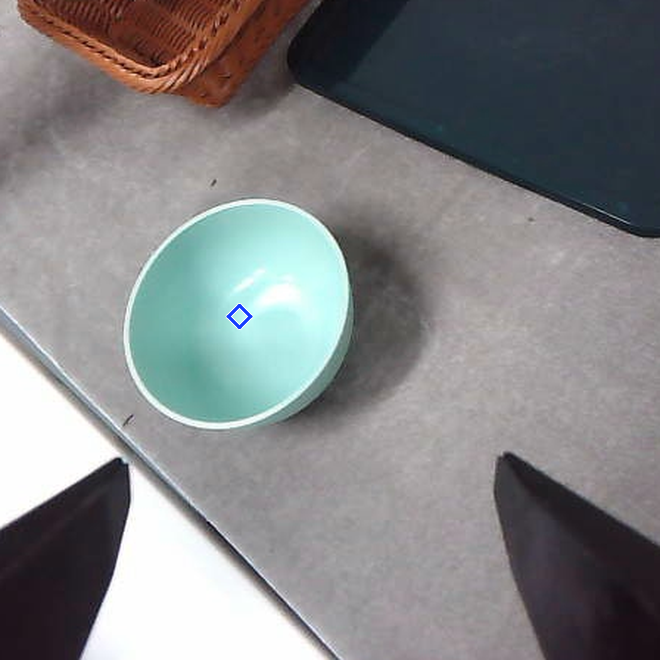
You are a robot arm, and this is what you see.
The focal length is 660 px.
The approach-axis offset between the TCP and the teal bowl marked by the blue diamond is 25 centimeters.
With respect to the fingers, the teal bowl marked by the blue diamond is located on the left.
